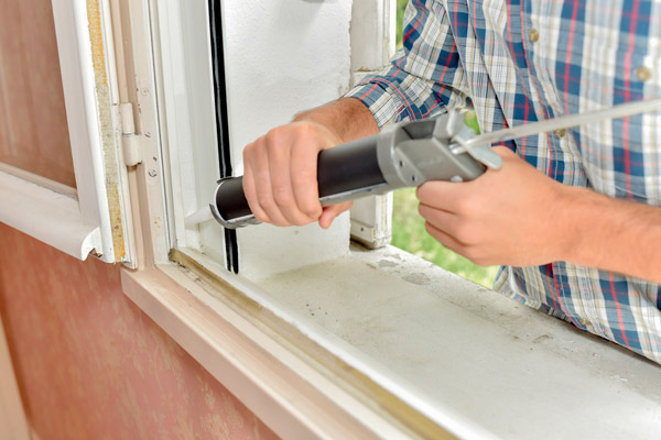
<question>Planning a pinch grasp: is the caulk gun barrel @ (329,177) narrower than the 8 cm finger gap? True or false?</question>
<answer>true</answer>
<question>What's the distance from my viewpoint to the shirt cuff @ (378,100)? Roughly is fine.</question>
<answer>It's about 126 cm away.</answer>
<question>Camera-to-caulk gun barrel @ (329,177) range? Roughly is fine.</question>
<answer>I'd estimate 99 cm.</answer>
